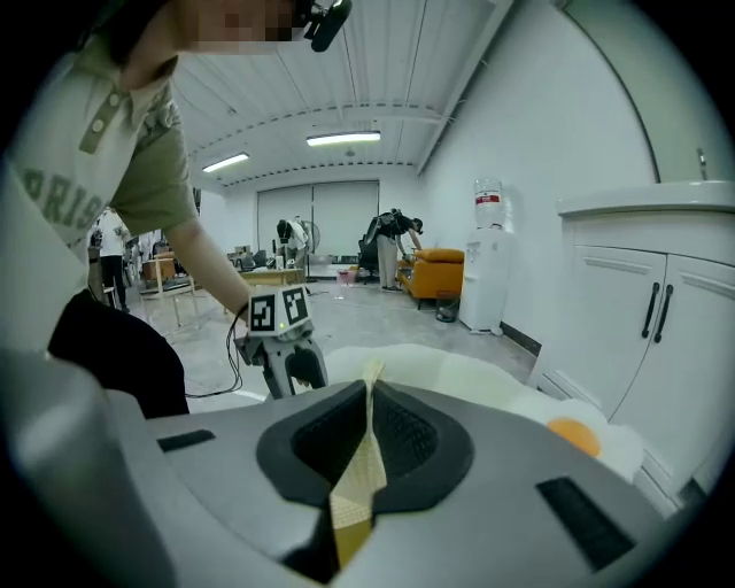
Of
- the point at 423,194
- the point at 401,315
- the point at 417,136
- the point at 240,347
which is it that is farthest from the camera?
the point at 423,194

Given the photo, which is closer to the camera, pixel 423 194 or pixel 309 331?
pixel 309 331

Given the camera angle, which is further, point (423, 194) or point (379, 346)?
point (423, 194)

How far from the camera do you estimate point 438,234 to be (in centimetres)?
286.8

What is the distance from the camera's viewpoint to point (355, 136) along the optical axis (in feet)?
6.717

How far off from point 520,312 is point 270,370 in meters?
1.495

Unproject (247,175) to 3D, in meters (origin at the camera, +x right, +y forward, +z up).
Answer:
(-3.106, 3.320, 3.037)

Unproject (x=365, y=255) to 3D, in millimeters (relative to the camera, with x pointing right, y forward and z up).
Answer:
(-101, 3670, 854)

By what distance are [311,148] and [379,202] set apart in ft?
6.053

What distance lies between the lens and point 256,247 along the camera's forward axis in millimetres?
4052

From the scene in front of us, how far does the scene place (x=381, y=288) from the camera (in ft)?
9.902

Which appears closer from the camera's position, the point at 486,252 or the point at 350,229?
the point at 486,252

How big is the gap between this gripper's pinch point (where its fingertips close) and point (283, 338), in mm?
181

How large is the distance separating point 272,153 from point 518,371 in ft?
15.421

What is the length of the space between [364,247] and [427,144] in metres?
2.372

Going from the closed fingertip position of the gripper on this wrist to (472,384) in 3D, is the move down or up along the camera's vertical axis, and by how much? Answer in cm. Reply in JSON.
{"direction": "down", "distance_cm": 20.7}

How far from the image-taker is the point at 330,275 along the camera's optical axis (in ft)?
13.665

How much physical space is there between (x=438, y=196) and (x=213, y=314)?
3.734 m

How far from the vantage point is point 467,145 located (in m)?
1.514

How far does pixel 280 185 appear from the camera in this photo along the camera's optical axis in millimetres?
3668

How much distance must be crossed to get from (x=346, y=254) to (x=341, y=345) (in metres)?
3.291

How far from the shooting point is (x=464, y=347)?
3.571 feet

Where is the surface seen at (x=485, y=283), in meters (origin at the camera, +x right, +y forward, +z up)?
(0.901, 1.220, 0.096)

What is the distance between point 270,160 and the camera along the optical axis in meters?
2.866

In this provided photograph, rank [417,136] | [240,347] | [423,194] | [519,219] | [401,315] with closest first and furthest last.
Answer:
[240,347] < [519,219] < [401,315] < [417,136] < [423,194]

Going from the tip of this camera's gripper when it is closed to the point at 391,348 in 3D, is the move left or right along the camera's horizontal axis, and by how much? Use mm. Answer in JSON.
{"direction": "right", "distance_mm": 79}

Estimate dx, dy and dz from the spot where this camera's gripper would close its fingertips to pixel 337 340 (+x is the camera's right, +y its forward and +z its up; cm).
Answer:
(-23.8, 113.1, -27.9)
